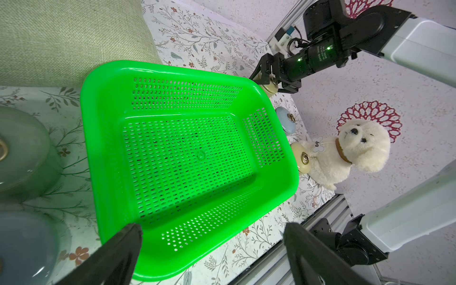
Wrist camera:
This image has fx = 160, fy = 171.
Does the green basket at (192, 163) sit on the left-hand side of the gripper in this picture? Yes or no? Yes
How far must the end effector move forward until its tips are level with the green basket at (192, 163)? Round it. The green basket at (192, 163): 0.21 m.
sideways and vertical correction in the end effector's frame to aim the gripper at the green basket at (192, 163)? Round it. It's 0.05 m to the left and 0.10 m down.
